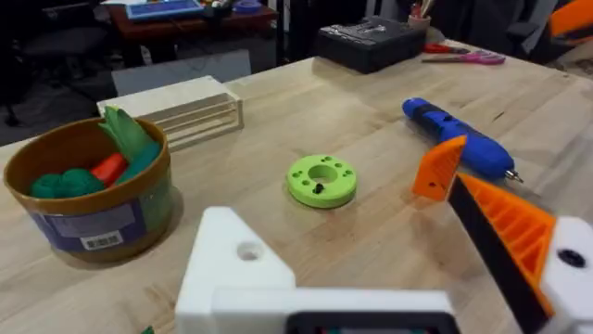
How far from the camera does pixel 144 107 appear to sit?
493mm

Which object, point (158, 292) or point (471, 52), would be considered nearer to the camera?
point (158, 292)

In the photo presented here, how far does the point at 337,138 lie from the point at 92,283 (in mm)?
372

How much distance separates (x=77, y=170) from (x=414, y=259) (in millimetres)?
348

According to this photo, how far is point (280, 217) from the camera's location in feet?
1.297

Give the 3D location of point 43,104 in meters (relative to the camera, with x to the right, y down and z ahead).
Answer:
(-1.780, -0.468, 2.392)

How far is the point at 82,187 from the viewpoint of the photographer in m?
0.309

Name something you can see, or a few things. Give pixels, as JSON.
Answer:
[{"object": "bare white holder", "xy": [236, 264]}]

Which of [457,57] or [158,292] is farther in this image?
[457,57]

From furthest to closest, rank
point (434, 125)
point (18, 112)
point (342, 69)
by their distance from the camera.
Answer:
point (18, 112) → point (342, 69) → point (434, 125)

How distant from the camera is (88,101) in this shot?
96.00 inches

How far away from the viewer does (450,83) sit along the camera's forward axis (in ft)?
2.320

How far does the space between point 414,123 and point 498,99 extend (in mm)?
219

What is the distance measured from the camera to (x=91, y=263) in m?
0.339

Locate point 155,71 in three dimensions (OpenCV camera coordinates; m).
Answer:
(-0.594, -0.421, 1.444)

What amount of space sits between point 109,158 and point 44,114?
2464mm

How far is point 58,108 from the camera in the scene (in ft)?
7.745

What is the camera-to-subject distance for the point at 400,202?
421 millimetres
